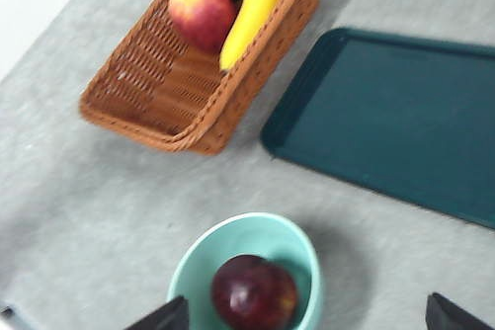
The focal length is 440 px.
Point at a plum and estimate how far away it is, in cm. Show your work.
Pixel: (254, 291)
Edges: (212, 280), (292, 312)
Apparent size = √((292 - 212)² + (312 - 280)²) = 86 px
Physical size ≈ 6.2 cm
Distance from the camera = focal length × physical size / apparent size = 440 × 6.2 / 86 = 31.7 cm
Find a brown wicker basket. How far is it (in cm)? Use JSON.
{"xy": [159, 92], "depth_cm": 53.8}
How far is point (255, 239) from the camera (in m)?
0.354
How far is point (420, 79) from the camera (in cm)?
40.9
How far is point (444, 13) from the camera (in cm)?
43.9
